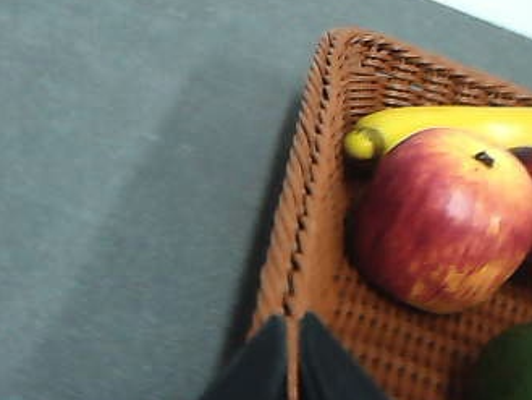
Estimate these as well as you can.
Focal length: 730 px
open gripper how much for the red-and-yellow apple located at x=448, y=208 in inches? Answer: Around 2.6 inches
